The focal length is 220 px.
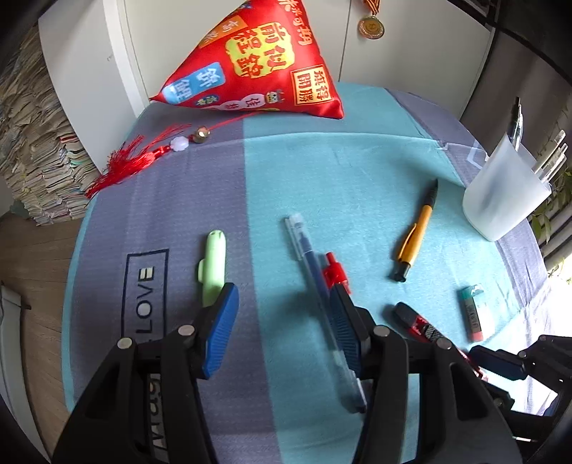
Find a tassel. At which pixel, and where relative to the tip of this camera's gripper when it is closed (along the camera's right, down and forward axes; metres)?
(136,161), offset (-0.158, -0.110, 0.051)

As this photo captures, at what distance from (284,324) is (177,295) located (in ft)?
0.239

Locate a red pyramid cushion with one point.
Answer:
(257,61)

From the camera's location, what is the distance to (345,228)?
0.162 metres

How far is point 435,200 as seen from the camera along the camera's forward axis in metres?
0.174

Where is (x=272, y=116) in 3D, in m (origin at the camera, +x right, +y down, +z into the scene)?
(-0.017, -0.139, 0.235)

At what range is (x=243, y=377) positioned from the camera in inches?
4.21

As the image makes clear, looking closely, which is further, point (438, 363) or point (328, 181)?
point (328, 181)

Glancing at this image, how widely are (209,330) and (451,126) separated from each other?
43.9 cm

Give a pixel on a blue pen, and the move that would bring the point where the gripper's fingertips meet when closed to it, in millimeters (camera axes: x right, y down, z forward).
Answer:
(311, 268), offset (16, -12, 13)

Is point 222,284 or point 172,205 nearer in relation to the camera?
point 222,284

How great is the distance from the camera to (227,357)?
0.113 meters

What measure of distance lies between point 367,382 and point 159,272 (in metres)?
0.158

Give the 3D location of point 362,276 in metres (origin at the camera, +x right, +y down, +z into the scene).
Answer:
(0.052, 0.030, 0.143)

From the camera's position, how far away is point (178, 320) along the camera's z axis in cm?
12.1

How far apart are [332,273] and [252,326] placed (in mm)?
60

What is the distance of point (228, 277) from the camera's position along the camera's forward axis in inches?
5.48

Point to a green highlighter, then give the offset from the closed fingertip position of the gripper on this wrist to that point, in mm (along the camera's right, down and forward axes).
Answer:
(213, 264), offset (-46, -15, 3)

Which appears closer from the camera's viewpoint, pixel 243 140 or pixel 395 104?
pixel 243 140

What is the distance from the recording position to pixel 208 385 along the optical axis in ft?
0.335

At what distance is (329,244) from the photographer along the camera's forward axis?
0.154m
